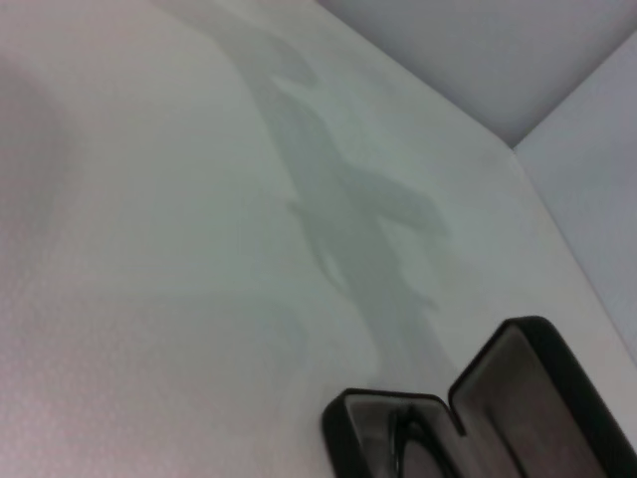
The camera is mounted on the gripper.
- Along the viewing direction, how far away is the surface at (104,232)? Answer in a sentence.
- The distance between the lens and the surface at (104,232) is 23.7 centimetres.
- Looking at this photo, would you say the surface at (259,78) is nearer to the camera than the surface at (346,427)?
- no
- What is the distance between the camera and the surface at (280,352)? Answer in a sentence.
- From the lens, the surface at (280,352) is about 25.4 centimetres away.
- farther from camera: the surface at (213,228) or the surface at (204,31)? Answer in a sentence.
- In terms of distance to the camera, between the surface at (213,228) and the surface at (204,31) the larger belongs to the surface at (204,31).
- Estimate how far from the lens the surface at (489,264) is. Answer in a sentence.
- In camera coordinates, the surface at (489,264) has a depth of 45.2 centimetres.
